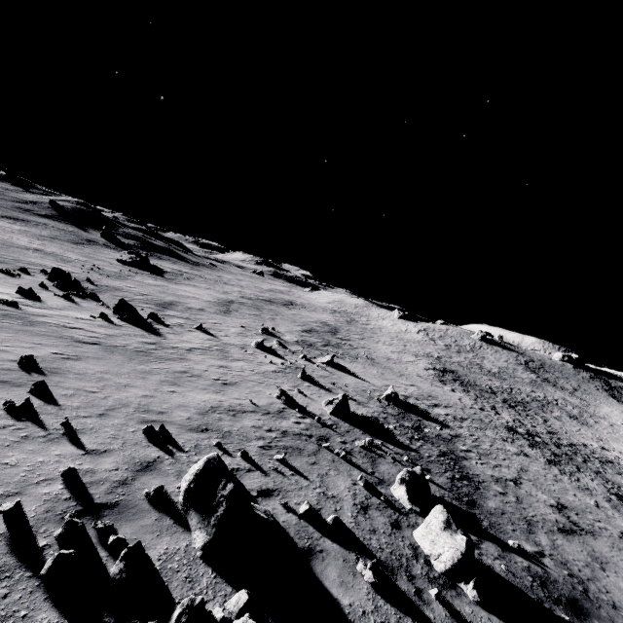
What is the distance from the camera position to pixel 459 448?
18938mm

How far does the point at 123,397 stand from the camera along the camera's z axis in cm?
1046

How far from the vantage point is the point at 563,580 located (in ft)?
31.8

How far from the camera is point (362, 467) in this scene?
12.4m

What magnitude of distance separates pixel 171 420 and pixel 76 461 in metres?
3.62

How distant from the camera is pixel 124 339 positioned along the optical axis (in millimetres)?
17531

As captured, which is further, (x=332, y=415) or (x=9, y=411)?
(x=332, y=415)

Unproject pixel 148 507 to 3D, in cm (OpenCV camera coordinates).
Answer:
(-323, 388, 617)

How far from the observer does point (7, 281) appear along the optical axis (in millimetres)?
22625

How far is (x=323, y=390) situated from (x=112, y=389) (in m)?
13.1

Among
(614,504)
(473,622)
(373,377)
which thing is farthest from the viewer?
(373,377)

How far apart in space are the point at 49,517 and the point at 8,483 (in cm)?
113

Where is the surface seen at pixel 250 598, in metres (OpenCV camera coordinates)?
(-0.97, 4.57, 4.96)

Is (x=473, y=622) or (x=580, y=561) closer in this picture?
(x=473, y=622)

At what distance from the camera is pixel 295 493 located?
28.9 feet

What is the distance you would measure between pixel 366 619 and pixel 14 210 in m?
103

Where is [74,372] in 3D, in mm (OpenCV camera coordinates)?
(-8382, 2151, 11016)

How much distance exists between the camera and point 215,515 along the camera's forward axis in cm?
585

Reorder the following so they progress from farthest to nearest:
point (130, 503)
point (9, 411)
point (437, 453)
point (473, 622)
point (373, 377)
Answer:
point (373, 377)
point (437, 453)
point (9, 411)
point (473, 622)
point (130, 503)

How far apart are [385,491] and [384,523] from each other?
211 cm

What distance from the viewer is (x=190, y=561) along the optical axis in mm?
5422

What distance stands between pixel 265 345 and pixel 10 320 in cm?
1786

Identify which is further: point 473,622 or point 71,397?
point 71,397
